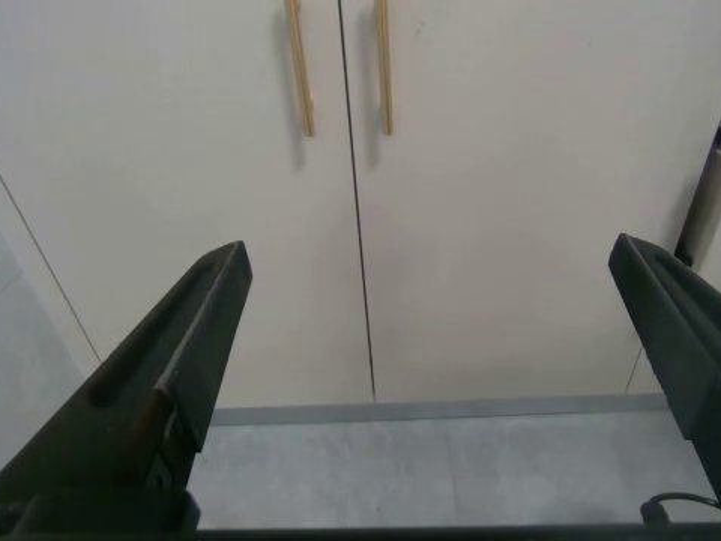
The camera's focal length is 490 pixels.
How far from pixel (463, 148) is the cabinet doors located at (520, 179)?
Roughly 7.9 cm in a straight line.
Please determine how far apart pixel (451, 280) and pixel (547, 215) are.
Estimated: 14.6 cm.
please estimate depth for pixel (451, 280)
The depth is 64.1 cm.
How far back from the lens is pixel (156, 158)?
56.0 cm from the camera.
If I'm looking through this camera, how far away is the cabinet doors located at (520, 179)?
Roughly 55.4 cm from the viewpoint.
depth of pixel (463, 148)
Roughly 53.6 cm.
Work out how far pixel (421, 128) is from the camera's viewpoint.
Approximately 52.5 cm.
